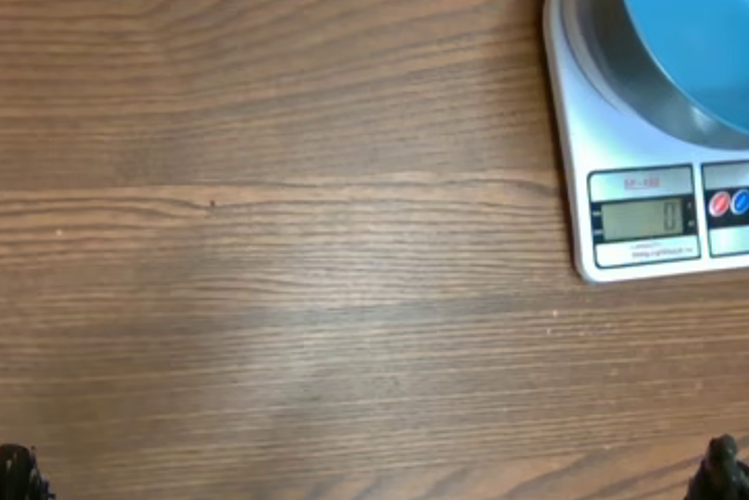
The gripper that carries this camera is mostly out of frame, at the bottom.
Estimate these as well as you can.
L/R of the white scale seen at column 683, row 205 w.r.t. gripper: right
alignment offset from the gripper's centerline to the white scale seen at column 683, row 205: right 180 mm, down 79 mm
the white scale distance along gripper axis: 290 mm
